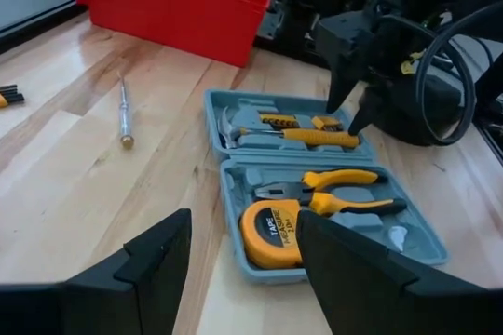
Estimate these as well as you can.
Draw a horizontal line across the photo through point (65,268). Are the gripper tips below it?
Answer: nope
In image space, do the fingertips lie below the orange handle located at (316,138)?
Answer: yep
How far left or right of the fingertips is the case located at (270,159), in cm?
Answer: 4.0 right
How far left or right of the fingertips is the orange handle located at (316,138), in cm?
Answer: 10.3 right
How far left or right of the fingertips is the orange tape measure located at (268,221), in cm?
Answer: 2.8 right
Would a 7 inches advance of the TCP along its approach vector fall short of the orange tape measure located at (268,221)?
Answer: nope
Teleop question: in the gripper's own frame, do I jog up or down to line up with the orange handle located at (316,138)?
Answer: down
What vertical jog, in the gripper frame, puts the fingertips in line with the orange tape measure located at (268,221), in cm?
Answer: 7.3 down
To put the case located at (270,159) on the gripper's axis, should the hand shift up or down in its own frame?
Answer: down
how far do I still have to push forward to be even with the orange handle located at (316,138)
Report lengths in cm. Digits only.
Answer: 26.1
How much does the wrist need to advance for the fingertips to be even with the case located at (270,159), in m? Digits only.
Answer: 0.207
